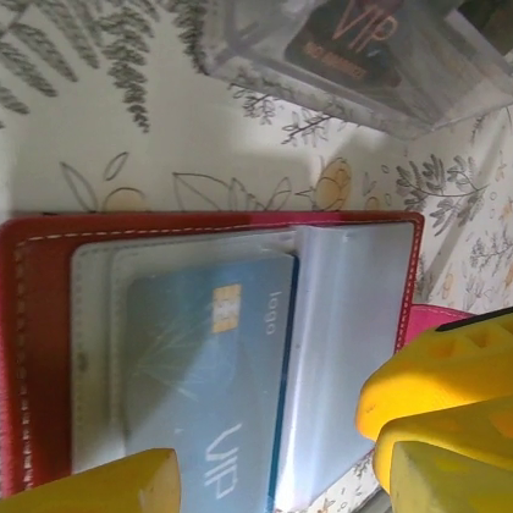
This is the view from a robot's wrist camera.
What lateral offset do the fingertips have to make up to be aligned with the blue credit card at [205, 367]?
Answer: left 1.8 cm
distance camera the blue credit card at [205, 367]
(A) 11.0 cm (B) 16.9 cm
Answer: A
